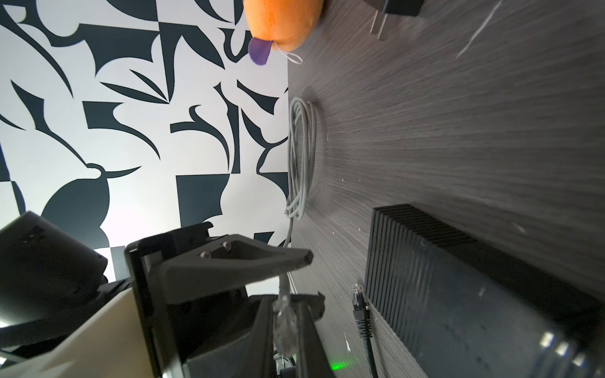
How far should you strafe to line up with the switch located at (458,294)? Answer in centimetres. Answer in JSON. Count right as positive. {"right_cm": 7.2}
